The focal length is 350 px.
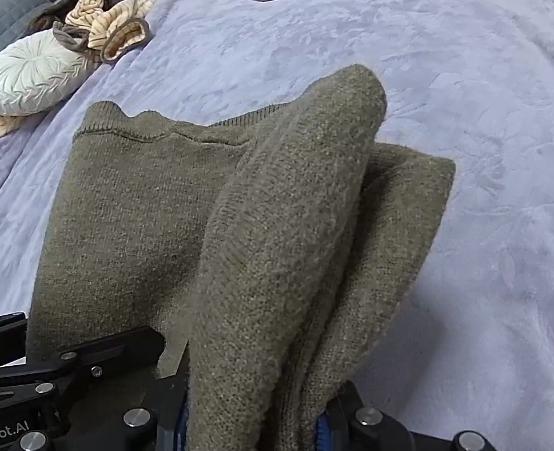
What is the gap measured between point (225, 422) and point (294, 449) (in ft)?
0.070

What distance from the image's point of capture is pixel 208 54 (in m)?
0.496

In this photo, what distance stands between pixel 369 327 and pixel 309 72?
1.100 feet

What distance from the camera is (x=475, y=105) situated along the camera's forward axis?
0.846 feet

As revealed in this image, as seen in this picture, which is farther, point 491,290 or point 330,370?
point 491,290

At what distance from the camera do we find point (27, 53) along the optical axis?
2.353 feet

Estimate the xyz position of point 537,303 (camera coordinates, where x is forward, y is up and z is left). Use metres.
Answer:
(0.169, -0.042, -0.161)

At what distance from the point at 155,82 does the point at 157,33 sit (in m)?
0.274

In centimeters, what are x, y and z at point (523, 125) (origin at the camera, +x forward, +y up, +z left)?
(23.2, 8.9, -20.6)

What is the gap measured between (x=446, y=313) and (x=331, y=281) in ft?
0.454

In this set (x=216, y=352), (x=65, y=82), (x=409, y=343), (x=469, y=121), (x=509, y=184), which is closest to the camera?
(x=216, y=352)

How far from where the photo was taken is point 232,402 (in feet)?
0.238

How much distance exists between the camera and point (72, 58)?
2.347 feet

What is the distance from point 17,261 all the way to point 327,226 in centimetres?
54.3

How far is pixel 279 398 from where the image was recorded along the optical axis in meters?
0.081

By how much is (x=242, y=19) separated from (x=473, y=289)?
0.555 m

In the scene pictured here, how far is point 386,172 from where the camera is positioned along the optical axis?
106 millimetres

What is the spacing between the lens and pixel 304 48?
391 millimetres

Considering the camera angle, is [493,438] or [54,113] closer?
[493,438]

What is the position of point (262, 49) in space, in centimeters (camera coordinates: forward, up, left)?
(43.4, 23.9, 1.6)

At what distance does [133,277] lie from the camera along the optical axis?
148 mm

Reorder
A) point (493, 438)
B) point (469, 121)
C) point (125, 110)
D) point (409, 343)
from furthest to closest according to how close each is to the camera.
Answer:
1. point (125, 110)
2. point (469, 121)
3. point (409, 343)
4. point (493, 438)

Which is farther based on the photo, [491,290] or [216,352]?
[491,290]
